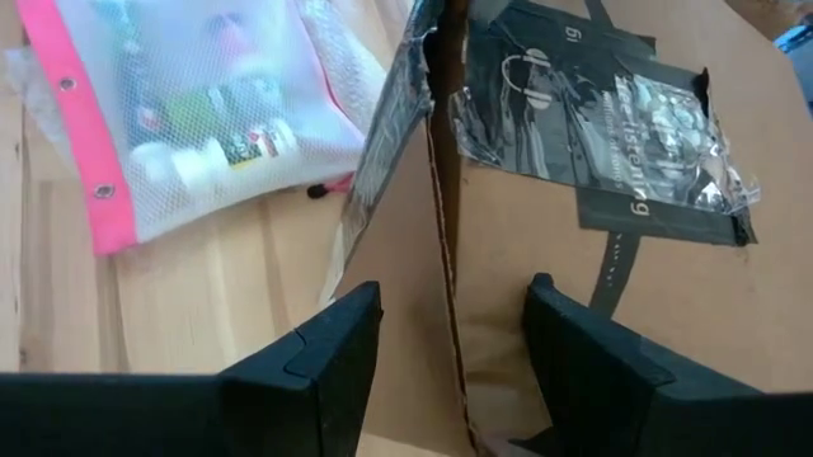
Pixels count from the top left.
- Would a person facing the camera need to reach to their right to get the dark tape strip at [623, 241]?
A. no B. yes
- A.
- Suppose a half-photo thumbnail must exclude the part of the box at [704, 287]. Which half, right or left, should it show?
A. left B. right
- A.
